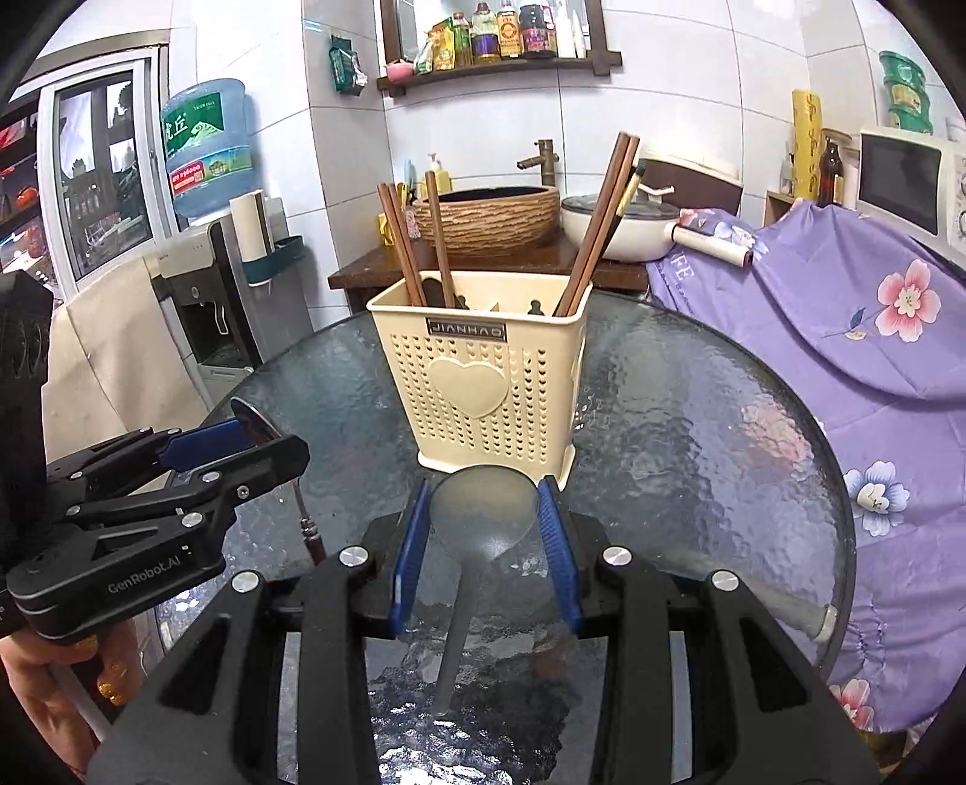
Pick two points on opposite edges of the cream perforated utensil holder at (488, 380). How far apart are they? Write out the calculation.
Actual span ≈ 13.7 cm
Edge pixels: (389, 366), (579, 383)
Span in pixels = √((579 − 389)² + (383 − 366)²) = 191 px
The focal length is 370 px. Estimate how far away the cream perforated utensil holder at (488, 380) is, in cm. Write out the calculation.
Depth = focal length × actual span ÷ span in pixels = 370 × 13.7 ÷ 191 = 26.5 cm
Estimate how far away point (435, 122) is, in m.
1.012
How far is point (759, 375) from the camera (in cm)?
38.9
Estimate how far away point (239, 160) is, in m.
0.705
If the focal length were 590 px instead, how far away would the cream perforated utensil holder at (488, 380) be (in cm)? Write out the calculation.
Depth = focal length × actual span ÷ span in pixels = 590 × 13.7 ÷ 191 = 42.3 cm
